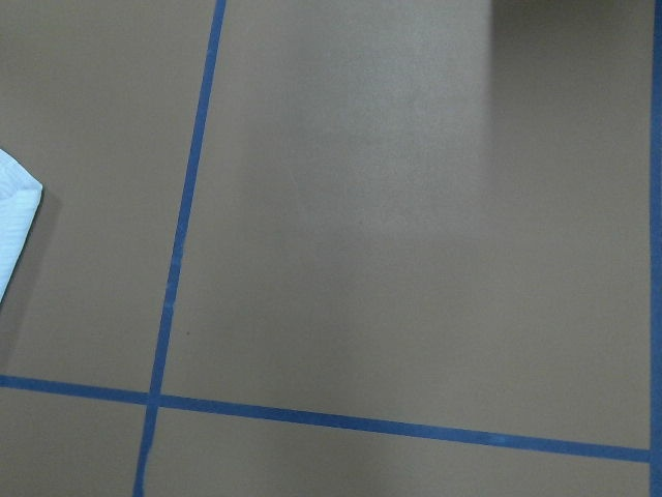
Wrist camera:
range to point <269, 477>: 38.0 centimeters
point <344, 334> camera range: 39.6 centimeters
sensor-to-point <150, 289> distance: 41.3 centimeters
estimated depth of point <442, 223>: 40.7 centimeters
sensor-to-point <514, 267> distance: 39.6 centimeters
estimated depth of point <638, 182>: 40.2 centimeters
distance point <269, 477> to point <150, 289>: 18.5 centimeters
